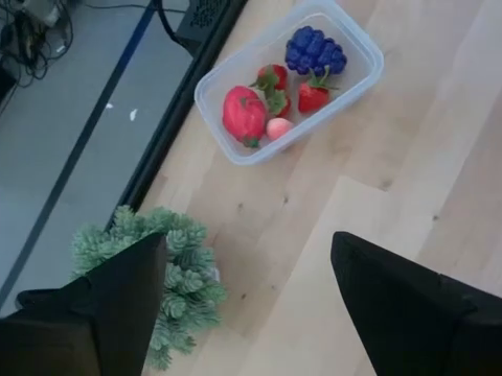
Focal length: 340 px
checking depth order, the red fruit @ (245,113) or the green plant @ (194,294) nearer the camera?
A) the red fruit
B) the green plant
B
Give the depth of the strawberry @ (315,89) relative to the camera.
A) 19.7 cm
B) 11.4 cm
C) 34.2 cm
C
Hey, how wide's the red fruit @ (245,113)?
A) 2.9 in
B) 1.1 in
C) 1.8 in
C
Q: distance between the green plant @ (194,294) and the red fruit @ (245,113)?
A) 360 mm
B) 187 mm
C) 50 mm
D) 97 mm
B
